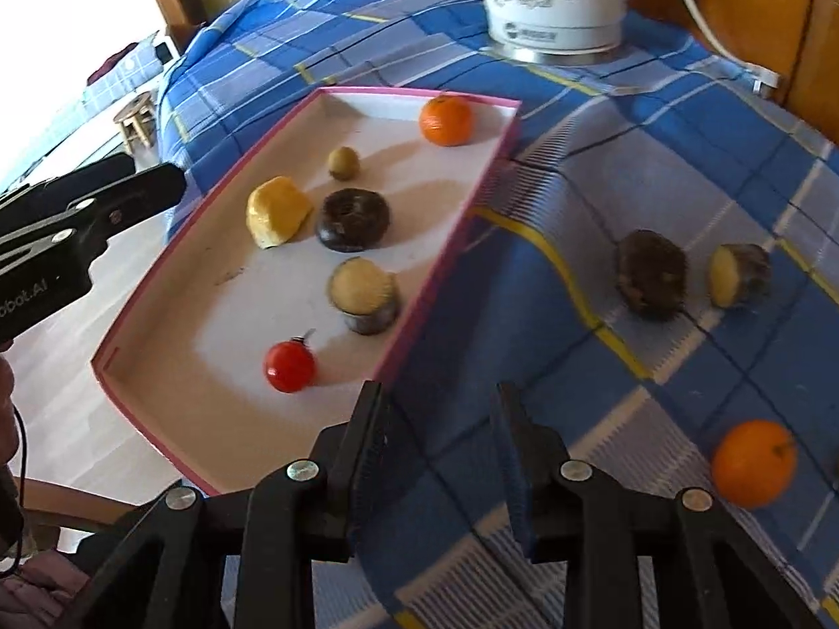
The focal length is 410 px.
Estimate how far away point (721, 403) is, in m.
0.17
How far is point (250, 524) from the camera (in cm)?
5.9
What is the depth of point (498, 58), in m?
0.38
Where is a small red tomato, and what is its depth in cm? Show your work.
Location: (288, 360)
Opposite edges: (277, 343), (301, 389)
Apparent size = √((301 - 277)² + (389 - 343)²) = 52 px
Actual size ≈ 2.5 cm
Distance from the camera = focal length · actual size / apparent size = 410 · 2.5 / 52 = 19.7 cm
